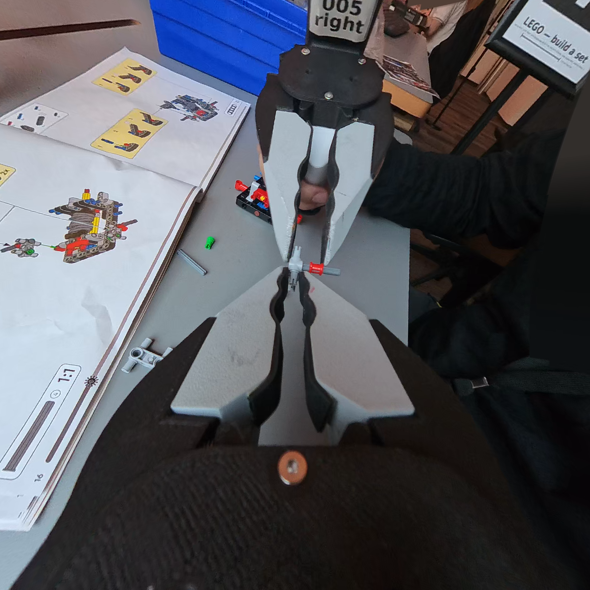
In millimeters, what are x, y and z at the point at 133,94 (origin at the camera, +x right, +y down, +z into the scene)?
(-211, -262, 324)

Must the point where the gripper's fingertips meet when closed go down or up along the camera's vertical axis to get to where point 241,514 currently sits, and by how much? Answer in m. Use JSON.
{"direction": "down", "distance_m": 0.054}

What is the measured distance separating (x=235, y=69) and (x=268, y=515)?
57.4 centimetres

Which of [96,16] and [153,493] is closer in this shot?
[153,493]

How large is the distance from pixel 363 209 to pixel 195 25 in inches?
15.19

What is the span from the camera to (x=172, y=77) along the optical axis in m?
0.378

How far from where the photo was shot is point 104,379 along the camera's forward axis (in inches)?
6.13

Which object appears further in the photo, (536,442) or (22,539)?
(536,442)

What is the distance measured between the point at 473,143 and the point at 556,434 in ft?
13.783

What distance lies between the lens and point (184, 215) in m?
0.226

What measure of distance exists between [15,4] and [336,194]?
1.962 feet

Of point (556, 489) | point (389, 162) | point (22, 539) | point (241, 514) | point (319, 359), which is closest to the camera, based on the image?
point (241, 514)

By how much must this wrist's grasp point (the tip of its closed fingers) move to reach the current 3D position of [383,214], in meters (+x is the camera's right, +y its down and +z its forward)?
(0.124, -0.098, 0.196)

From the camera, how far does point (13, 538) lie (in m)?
0.113

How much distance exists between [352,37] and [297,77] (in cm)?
4.6

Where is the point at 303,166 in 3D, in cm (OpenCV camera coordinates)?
(0.5, -8.3, 16.0)

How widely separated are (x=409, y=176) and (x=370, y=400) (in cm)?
31.8

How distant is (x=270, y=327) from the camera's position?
0.302ft

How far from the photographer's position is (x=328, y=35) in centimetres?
16.9

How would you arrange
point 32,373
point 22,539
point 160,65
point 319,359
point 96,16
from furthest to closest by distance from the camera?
1. point 96,16
2. point 160,65
3. point 32,373
4. point 22,539
5. point 319,359

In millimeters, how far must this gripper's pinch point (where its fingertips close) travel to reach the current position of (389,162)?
230

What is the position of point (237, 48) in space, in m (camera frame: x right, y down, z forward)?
(-0.091, -0.394, 0.395)

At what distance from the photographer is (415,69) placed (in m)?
0.706

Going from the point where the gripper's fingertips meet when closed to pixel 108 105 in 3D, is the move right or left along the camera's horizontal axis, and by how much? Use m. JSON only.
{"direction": "left", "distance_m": 0.221}

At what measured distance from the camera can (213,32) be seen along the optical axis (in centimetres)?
38.5

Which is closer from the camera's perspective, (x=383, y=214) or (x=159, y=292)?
(x=159, y=292)

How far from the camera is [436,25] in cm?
206.4
